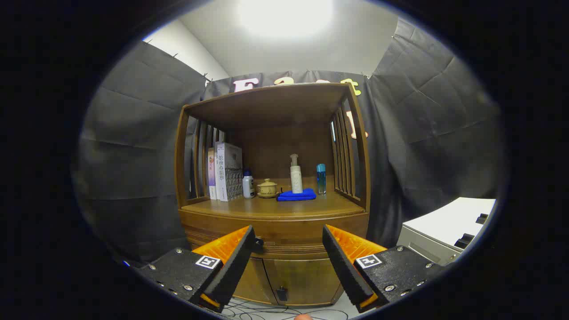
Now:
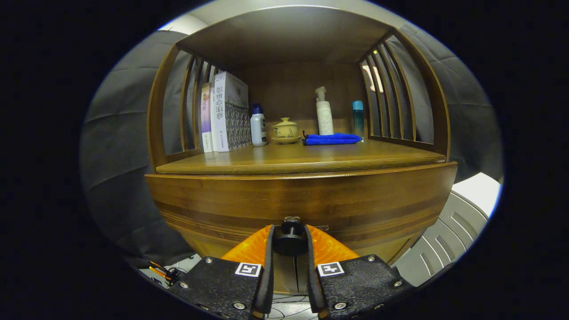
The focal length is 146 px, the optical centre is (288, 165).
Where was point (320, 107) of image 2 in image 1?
[292, 171]
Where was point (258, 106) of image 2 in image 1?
[248, 170]
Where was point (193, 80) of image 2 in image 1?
[201, 145]
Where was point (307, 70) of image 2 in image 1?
[287, 135]
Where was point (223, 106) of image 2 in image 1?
[224, 171]
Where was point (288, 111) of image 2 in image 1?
[272, 170]
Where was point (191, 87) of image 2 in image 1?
[201, 151]
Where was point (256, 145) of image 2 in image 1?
[246, 198]
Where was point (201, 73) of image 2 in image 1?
[207, 134]
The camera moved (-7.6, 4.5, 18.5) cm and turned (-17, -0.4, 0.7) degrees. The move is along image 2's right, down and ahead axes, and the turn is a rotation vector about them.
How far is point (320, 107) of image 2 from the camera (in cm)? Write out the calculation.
Same point in image 1: (292, 171)
Lens distortion: too large to triangulate
Depth by eye ≈ 40.1 cm
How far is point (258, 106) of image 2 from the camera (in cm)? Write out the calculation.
Same point in image 1: (248, 170)
Lens distortion: too large to triangulate
Depth by eye ≈ 37.8 cm
